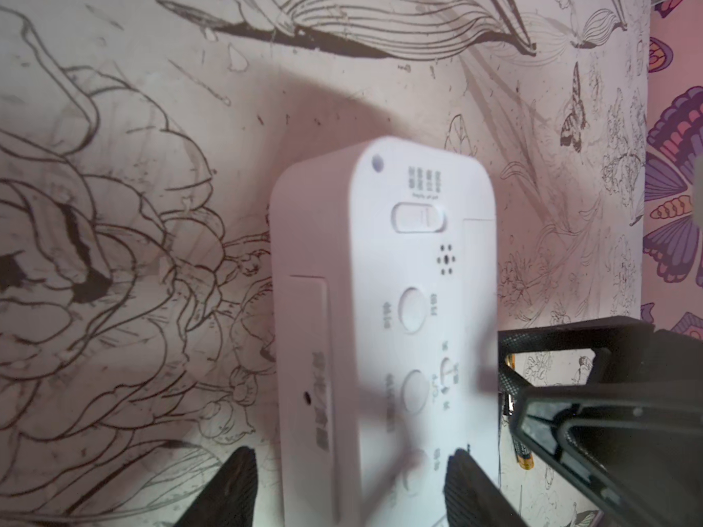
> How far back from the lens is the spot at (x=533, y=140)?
0.269 meters.
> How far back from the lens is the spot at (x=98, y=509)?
0.089 meters.
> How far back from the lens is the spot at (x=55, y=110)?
0.084 meters.
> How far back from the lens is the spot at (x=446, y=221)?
0.110 meters.
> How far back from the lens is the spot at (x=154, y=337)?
0.098 meters.
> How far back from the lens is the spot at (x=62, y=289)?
0.085 meters.
